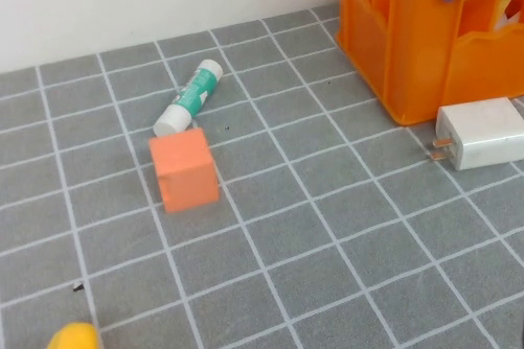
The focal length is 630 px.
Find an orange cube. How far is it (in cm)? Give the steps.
Position in the image: (182, 157)
Edge pixels: (177, 134), (194, 206)
Size in pixels = sqrt((194 - 177)^2 + (206 - 134)^2) = 74 px
True size ≈ 4.9 cm
Depth = focal length * true size / size in pixels = 630 * 4.9 / 74 = 41.7 cm
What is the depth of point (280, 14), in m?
0.607
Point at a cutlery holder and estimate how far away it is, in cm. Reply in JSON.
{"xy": [429, 52], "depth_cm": 44.5}
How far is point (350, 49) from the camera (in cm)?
54.2
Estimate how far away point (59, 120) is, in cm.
48.6
